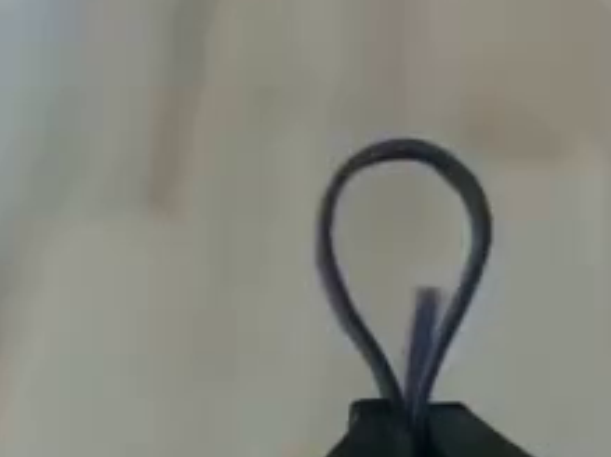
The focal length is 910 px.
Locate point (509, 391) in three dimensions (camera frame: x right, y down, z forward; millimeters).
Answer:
(51, 41, 223)

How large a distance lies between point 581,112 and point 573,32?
1.23 inches

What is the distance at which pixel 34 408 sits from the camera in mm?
256

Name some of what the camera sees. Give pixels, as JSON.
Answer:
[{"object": "thin purple-blue band", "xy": [408, 282]}]

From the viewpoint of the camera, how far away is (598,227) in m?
0.240

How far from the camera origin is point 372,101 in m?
0.283

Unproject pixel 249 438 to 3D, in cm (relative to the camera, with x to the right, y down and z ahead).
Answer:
(-1.4, 5.5, 23.4)

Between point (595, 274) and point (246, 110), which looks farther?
point (246, 110)

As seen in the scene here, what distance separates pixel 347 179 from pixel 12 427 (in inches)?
4.69

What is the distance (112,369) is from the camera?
0.256 meters

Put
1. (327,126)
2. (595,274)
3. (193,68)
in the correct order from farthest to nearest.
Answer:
(193,68) → (327,126) → (595,274)

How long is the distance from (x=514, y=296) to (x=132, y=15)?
178mm

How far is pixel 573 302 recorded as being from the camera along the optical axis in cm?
23.1

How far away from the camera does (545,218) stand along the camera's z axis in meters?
0.246

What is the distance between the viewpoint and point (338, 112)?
0.284 meters

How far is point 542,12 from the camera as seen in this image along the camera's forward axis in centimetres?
28.4

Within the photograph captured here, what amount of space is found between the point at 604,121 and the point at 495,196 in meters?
0.039

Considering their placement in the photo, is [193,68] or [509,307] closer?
[509,307]
